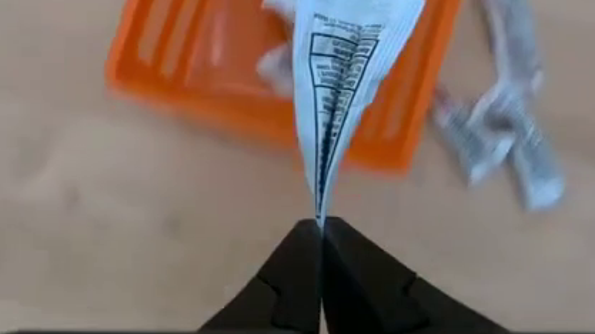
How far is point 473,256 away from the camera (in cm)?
21.8

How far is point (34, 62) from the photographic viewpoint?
21.0cm

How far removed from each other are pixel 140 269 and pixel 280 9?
13.4cm

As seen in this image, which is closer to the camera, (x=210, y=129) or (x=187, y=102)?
(x=187, y=102)

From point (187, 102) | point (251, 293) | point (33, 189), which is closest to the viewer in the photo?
point (251, 293)

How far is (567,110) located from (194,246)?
0.18 metres

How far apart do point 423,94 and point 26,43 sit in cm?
18.2

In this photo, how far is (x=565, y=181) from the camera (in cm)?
22.1

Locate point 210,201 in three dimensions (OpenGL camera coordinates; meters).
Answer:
(-0.041, -0.016, -0.213)

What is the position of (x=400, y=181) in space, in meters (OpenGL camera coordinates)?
(0.047, -0.007, -0.218)

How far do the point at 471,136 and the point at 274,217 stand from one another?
9.8 centimetres

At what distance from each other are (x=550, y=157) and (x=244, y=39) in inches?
5.99

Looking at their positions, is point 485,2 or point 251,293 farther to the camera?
point 485,2

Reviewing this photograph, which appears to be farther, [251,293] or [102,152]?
[102,152]

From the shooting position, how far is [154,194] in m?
0.21

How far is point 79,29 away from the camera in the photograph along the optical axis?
0.693ft

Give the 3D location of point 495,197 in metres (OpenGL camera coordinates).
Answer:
(0.092, -0.014, -0.220)

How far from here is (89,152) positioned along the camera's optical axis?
0.690ft

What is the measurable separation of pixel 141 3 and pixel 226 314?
13.4cm

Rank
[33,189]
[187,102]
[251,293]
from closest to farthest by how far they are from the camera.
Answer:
[251,293] < [187,102] < [33,189]

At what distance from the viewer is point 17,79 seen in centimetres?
20.9

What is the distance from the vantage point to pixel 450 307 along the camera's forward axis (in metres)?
0.07

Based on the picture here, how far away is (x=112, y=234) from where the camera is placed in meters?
0.21
